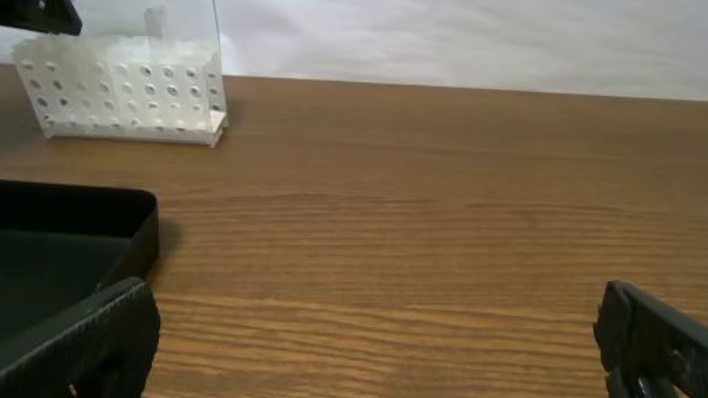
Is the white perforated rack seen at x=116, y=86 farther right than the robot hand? no
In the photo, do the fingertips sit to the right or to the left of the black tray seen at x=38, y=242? right
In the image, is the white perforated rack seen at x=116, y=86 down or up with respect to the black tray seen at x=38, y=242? up
